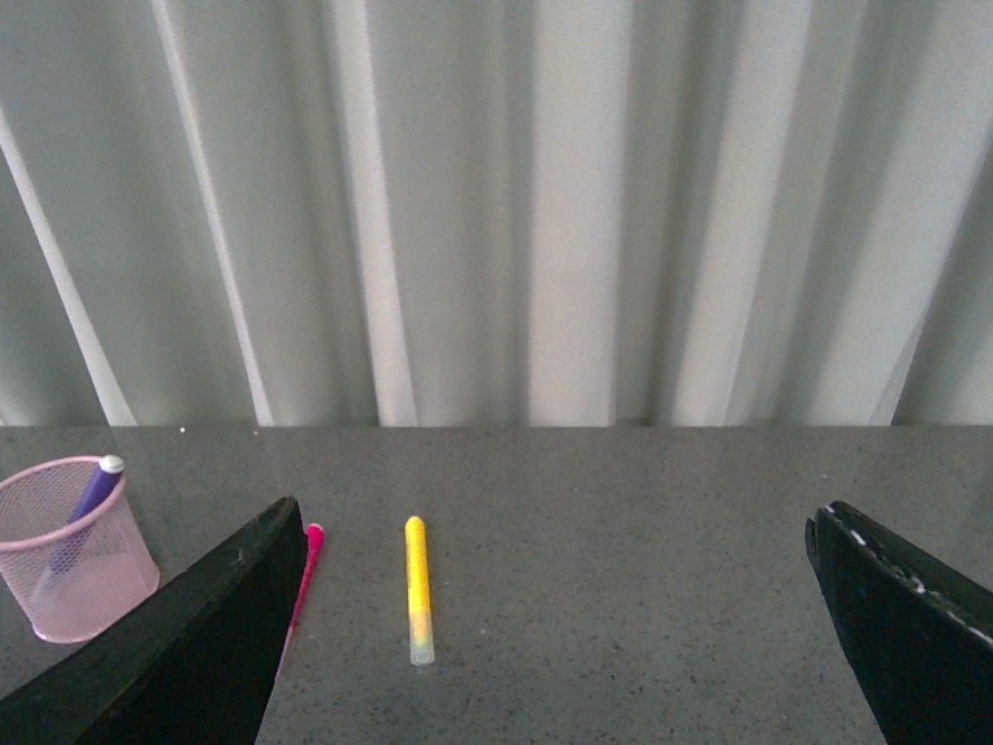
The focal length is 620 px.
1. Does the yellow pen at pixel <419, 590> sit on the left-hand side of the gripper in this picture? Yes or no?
yes
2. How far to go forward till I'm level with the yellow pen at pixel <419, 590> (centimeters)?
approx. 23.4 cm
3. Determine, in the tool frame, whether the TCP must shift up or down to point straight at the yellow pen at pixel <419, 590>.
down
